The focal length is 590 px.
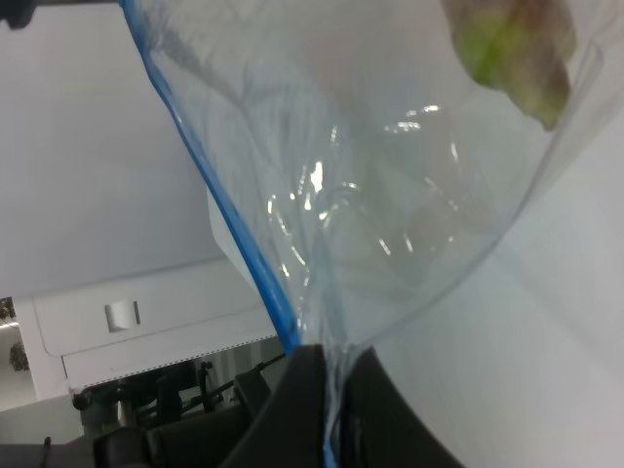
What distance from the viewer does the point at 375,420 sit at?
0.088 m

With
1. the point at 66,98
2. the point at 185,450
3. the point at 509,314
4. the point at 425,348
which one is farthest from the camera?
the point at 66,98

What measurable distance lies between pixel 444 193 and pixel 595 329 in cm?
10.3

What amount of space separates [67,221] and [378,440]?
883mm

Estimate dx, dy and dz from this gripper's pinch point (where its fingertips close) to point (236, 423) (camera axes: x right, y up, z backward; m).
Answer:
(-0.083, -0.167, -0.509)

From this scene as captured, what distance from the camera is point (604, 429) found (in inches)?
9.67

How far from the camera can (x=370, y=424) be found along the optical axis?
0.285 ft

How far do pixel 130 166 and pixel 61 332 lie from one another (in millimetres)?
913

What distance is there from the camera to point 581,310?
9.65 inches

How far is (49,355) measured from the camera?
1.623m

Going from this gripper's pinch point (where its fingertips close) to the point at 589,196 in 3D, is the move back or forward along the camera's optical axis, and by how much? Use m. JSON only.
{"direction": "forward", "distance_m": 0.108}

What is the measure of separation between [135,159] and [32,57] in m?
0.193

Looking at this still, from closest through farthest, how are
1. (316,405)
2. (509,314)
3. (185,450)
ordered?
(316,405) → (509,314) → (185,450)

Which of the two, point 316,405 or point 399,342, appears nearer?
point 316,405

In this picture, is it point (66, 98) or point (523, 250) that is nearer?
point (523, 250)

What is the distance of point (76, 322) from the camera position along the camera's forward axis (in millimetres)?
1591

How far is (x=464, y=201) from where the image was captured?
29.7 centimetres

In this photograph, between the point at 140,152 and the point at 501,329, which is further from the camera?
the point at 140,152

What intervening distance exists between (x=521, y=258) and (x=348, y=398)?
0.198 metres

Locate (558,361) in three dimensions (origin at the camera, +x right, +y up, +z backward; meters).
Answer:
(0.110, -0.055, -0.264)

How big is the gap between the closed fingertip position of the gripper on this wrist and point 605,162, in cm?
15.4

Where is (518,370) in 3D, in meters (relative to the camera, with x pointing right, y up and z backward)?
(0.102, -0.065, -0.290)

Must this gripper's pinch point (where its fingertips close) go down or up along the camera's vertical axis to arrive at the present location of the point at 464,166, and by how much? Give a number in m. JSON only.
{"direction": "up", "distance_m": 0.067}

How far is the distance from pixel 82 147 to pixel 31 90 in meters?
0.103

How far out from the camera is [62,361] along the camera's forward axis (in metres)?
1.657

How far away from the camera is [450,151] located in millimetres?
303

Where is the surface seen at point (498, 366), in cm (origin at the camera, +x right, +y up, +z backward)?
(9.7, -6.6, -30.4)
